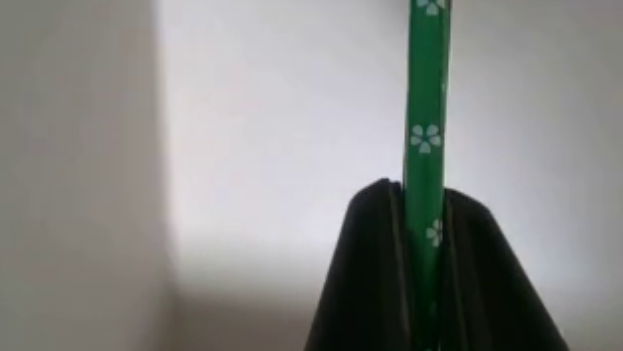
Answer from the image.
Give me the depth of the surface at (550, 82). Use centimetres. Approximately 20.8 centimetres.
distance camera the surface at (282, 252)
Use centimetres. Approximately 23.9 centimetres.
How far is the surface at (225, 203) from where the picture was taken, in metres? Approximately 0.236 metres.
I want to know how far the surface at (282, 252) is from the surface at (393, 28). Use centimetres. Approximately 8.9 centimetres.
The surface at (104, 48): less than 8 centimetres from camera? No.
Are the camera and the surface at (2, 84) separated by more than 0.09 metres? Yes.
